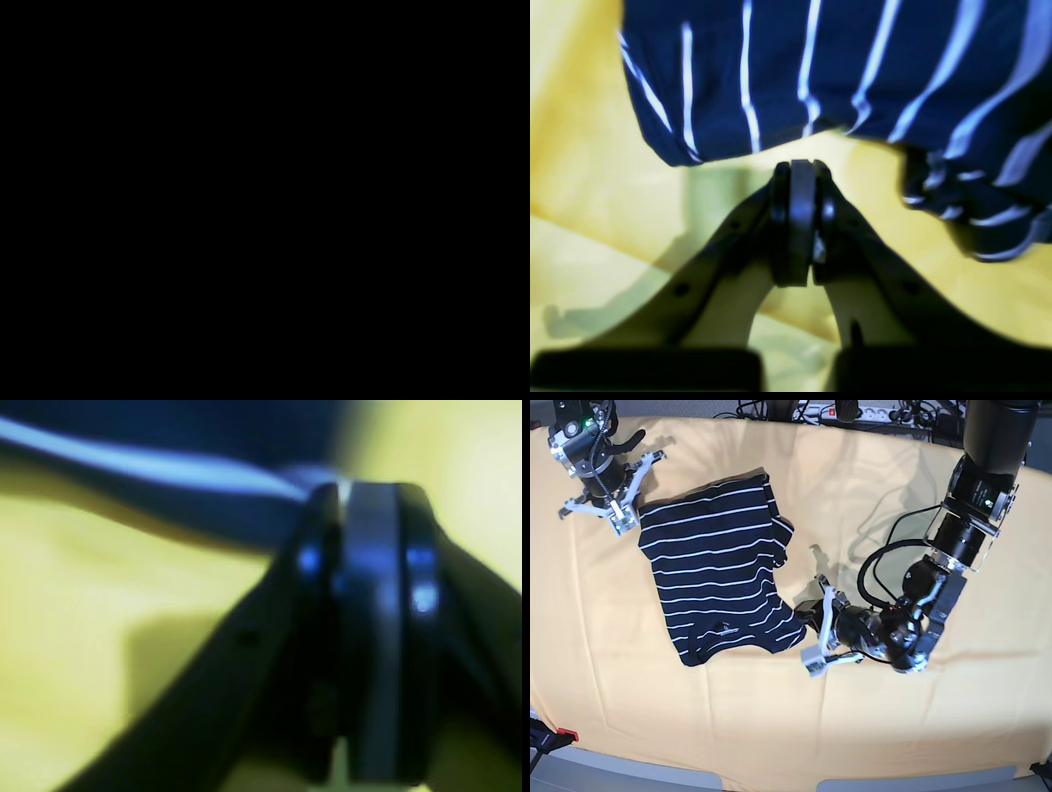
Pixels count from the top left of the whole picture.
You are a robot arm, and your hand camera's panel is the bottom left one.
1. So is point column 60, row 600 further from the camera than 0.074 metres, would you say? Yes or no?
Yes.
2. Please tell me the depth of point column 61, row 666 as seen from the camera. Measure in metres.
The depth is 0.167 metres.
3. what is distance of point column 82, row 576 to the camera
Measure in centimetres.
That's 16.6 centimetres.
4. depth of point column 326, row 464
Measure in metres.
Roughly 0.177 metres.
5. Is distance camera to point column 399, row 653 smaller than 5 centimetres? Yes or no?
No.
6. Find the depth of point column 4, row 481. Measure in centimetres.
Around 16.1 centimetres.
